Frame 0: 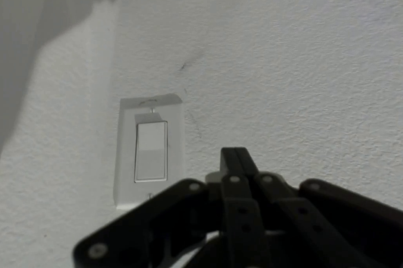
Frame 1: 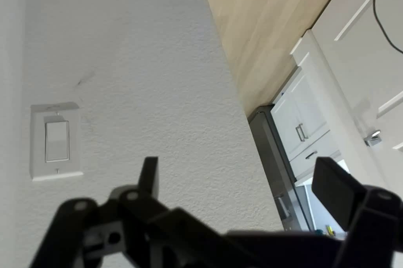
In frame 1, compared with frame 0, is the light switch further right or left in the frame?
Left
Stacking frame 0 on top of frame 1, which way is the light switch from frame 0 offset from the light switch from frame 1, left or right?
Right
